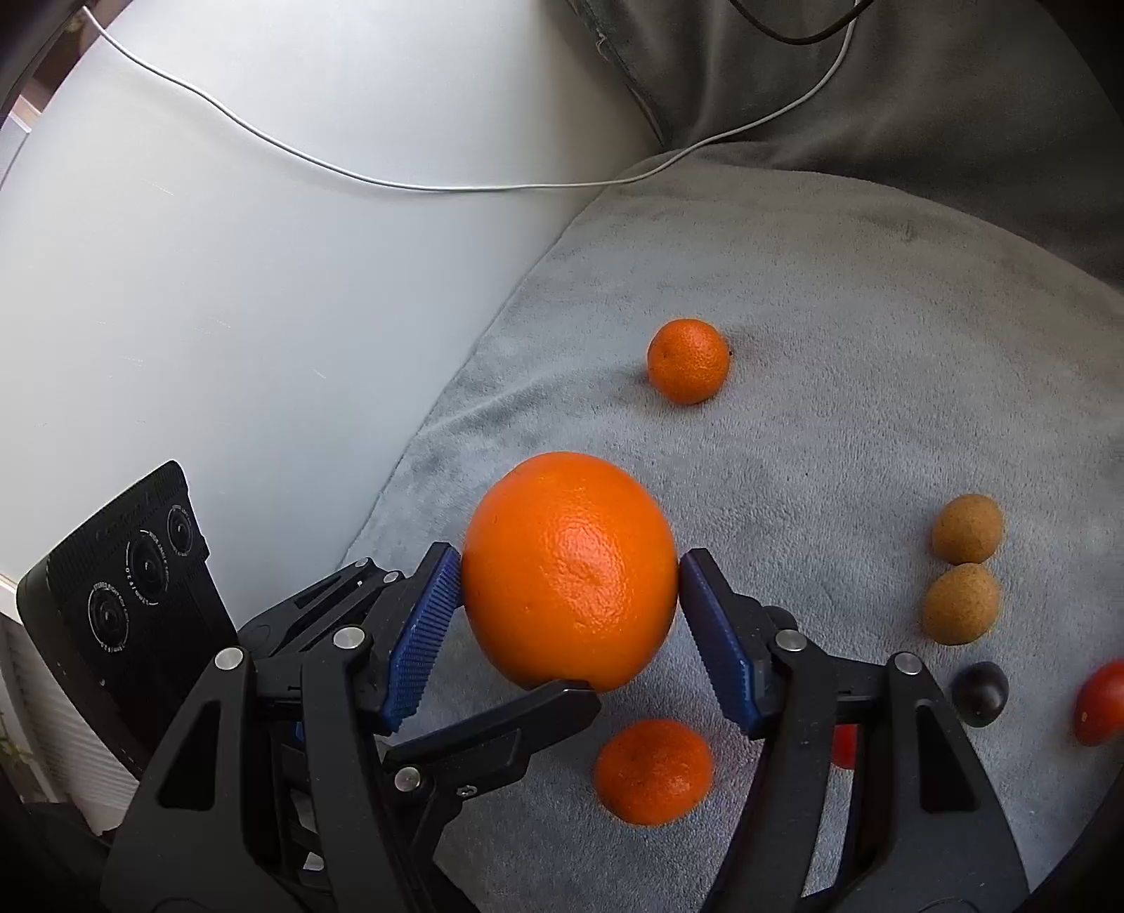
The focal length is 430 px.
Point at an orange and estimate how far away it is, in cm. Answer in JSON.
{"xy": [567, 569], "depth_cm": 9.7}
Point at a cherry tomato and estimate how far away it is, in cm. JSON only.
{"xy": [844, 739], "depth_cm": 8.1}
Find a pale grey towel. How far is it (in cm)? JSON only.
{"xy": [919, 356], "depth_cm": 13.1}
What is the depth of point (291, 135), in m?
0.156
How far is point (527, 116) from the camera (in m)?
0.236
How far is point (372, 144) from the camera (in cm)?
19.0
